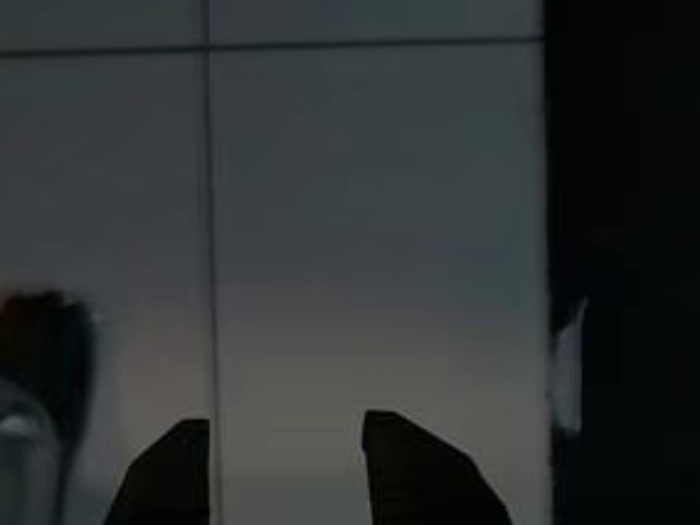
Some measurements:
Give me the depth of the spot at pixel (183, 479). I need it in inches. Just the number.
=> 3.6
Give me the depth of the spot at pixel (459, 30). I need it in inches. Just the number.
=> 26.3
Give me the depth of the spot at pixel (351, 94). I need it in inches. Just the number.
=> 25.8
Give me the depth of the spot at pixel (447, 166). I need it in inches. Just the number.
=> 26.0
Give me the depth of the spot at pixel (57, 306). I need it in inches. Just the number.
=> 24.0
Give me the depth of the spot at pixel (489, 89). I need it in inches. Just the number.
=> 26.3
